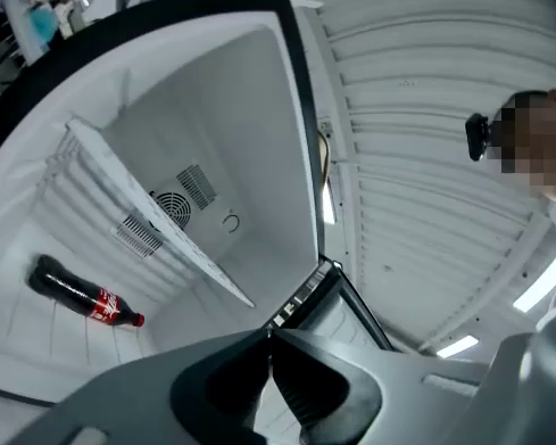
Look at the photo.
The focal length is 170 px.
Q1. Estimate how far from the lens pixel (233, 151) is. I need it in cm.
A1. 25.9 centimetres.

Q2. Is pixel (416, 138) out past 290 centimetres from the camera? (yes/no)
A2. No.

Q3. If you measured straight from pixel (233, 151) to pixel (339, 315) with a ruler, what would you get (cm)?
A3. 37.9 centimetres.

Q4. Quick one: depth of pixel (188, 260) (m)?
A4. 0.356 metres.

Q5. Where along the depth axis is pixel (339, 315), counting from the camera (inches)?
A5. 12.9 inches.

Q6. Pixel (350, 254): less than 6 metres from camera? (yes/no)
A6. Yes.

